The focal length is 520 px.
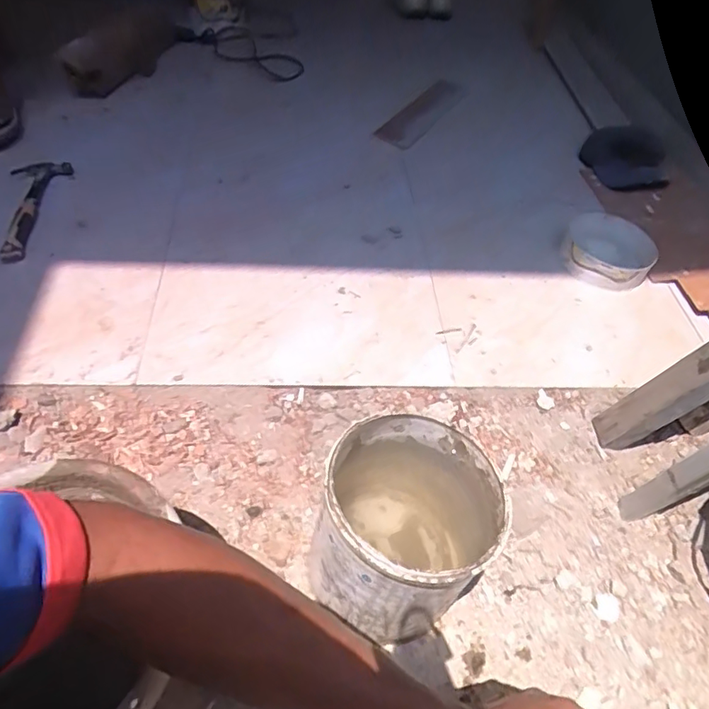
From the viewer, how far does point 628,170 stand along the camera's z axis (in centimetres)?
114.4

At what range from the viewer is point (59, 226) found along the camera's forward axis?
0.925 m

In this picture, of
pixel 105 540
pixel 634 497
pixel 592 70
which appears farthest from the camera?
pixel 592 70

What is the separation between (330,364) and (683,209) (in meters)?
0.820

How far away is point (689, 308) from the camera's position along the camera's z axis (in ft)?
3.160

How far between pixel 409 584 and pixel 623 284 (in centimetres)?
78.0

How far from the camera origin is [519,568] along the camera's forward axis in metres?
0.644

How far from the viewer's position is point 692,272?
1002mm

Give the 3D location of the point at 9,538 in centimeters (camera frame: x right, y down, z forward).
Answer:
(-14.9, 8.0, 22.4)

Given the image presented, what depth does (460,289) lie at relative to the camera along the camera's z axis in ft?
3.082

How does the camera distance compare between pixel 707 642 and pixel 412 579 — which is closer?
pixel 412 579

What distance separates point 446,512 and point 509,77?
4.167 feet

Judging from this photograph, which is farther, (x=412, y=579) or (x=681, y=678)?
(x=681, y=678)

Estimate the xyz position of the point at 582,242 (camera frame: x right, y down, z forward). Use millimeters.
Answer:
(457, -225, 1036)

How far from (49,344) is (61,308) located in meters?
0.068

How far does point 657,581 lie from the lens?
0.652 meters

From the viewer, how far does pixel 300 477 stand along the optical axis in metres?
0.708

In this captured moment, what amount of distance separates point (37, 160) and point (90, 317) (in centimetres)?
37.3

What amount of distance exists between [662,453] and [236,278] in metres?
0.747

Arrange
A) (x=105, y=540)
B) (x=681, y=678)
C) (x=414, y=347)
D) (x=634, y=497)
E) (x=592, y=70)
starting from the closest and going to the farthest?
(x=105, y=540) < (x=681, y=678) < (x=634, y=497) < (x=414, y=347) < (x=592, y=70)

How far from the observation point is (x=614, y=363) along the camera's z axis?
0.879 meters

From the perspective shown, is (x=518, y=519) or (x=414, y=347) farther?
(x=414, y=347)

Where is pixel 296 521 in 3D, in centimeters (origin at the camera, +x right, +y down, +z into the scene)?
(-7.3, 20.9, 64.6)
